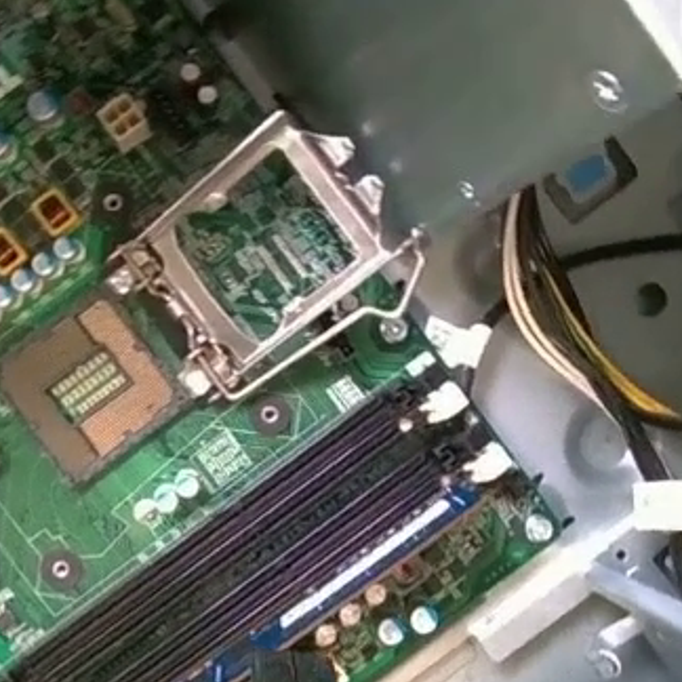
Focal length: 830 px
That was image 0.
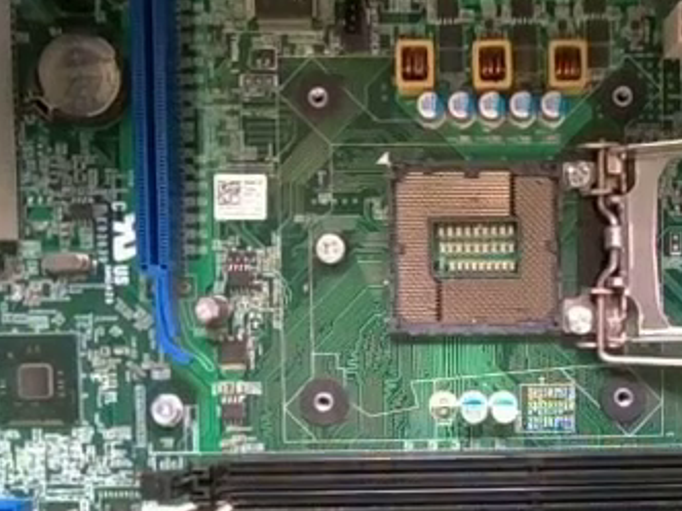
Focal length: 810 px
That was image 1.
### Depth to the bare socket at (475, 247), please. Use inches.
I'd estimate 8 in.

